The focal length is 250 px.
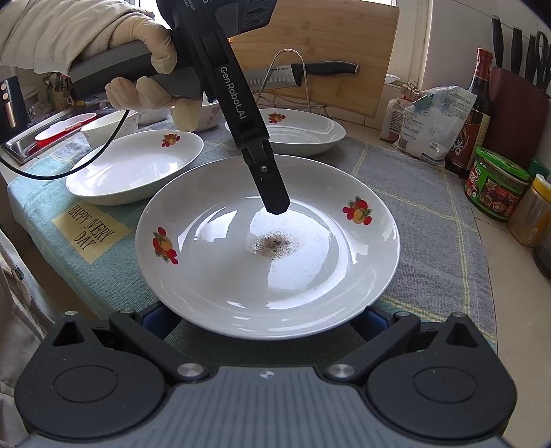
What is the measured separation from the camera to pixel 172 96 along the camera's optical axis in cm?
17.3

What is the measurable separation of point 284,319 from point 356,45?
47.8cm

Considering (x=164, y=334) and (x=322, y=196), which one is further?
(x=322, y=196)

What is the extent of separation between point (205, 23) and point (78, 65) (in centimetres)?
13.0

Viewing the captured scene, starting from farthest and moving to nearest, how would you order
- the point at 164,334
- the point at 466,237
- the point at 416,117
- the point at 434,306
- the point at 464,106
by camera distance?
the point at 416,117 > the point at 464,106 > the point at 466,237 > the point at 434,306 > the point at 164,334

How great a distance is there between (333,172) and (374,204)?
0.048m

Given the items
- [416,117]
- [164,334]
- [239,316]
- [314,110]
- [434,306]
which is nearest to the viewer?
[164,334]

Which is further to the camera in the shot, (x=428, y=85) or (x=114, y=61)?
(x=428, y=85)

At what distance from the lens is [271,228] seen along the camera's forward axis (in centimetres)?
18.9

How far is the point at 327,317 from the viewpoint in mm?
114

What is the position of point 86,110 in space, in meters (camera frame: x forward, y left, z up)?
(0.654, 0.634, 0.439)

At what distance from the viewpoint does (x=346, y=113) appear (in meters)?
0.510

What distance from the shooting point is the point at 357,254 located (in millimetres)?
165

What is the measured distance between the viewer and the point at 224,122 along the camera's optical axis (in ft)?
1.480

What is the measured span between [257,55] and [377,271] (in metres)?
0.521

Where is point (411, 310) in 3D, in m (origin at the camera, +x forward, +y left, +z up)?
(0.164, -0.108, -0.056)

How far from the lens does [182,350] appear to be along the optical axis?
0.139 metres

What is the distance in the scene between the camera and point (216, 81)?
12.0cm

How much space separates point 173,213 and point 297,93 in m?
0.390

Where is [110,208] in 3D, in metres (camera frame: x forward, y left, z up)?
(0.242, 0.170, 0.030)

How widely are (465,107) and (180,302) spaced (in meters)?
0.463

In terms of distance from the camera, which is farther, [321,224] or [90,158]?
[90,158]

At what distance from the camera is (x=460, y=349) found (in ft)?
0.173
